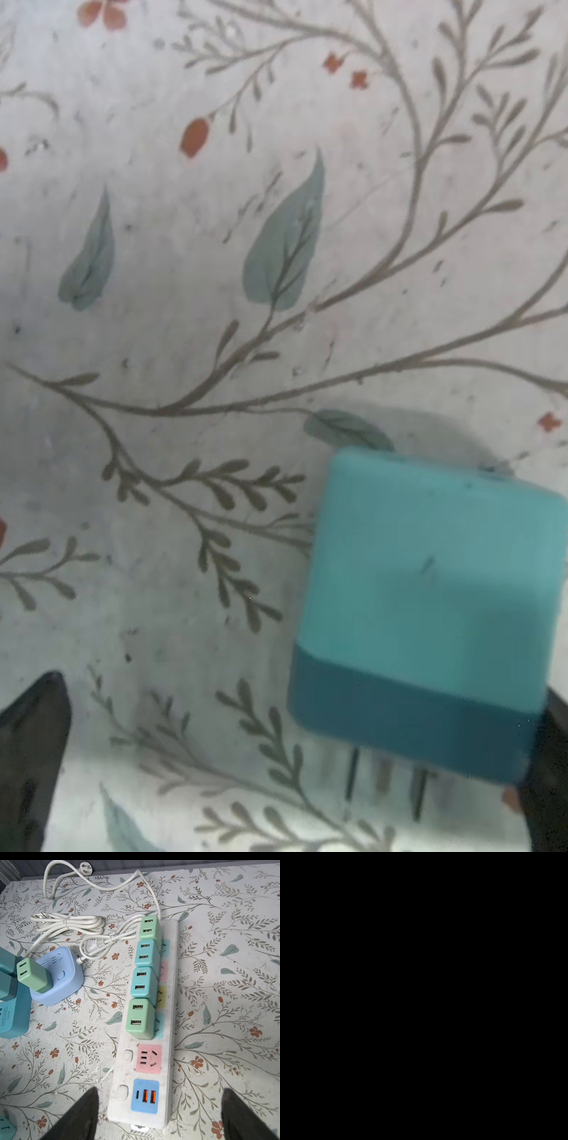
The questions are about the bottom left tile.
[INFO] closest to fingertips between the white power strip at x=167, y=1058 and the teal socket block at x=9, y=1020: The white power strip.
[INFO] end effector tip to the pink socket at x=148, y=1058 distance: 0.129 metres.
